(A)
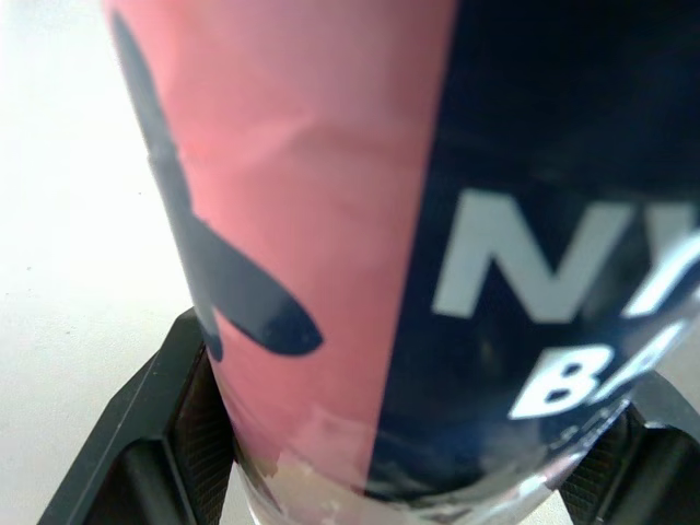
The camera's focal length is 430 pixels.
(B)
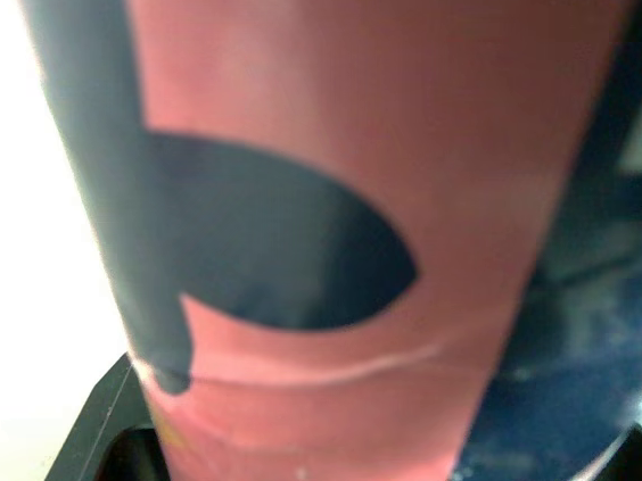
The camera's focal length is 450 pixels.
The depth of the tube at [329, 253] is 4.3 centimeters.
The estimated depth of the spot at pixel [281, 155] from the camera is 4.0 centimeters.
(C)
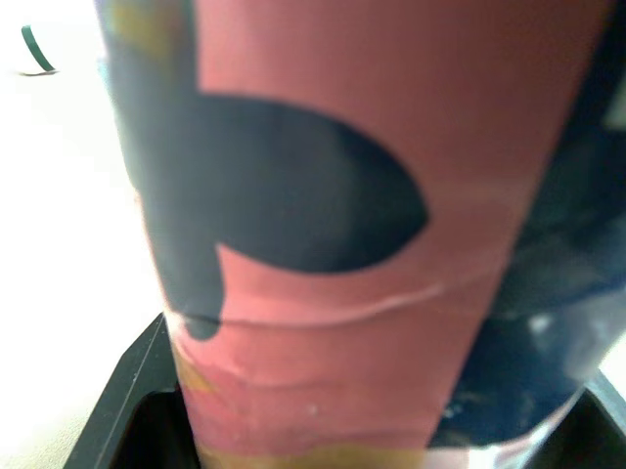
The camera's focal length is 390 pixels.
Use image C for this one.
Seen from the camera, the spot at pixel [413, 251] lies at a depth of 4.5 centimeters.
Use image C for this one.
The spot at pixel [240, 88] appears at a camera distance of 4.3 centimeters.
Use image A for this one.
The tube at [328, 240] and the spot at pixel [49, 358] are 10.8 centimeters apart.
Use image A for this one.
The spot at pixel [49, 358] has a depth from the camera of 11.1 centimeters.
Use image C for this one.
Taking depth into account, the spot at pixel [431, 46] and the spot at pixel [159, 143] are 3.3 centimeters apart.
